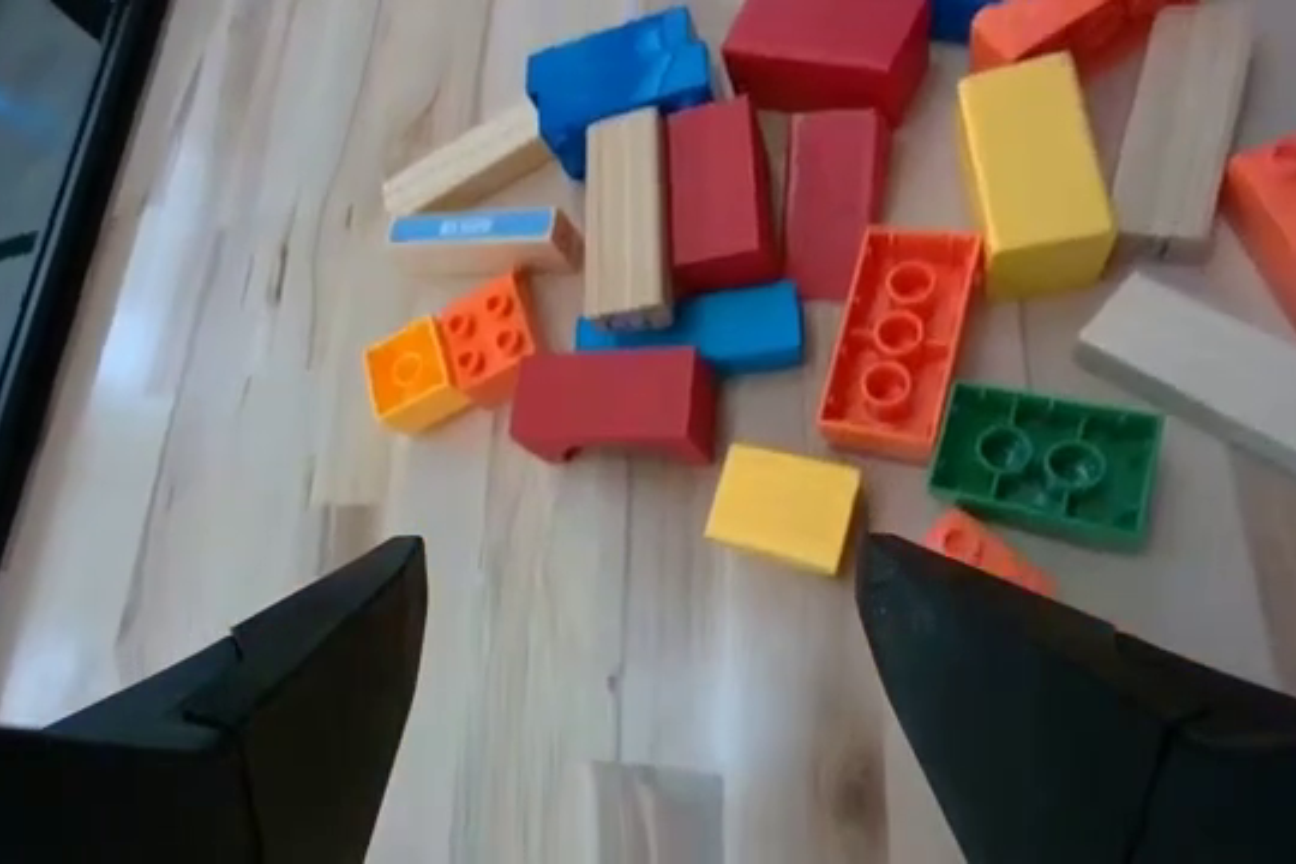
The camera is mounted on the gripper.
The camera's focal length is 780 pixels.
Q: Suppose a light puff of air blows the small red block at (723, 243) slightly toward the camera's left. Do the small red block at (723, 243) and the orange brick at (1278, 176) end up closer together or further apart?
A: further apart
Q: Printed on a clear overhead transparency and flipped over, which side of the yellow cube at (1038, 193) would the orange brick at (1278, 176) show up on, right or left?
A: left
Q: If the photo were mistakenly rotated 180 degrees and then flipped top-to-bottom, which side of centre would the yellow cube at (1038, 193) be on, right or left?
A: left
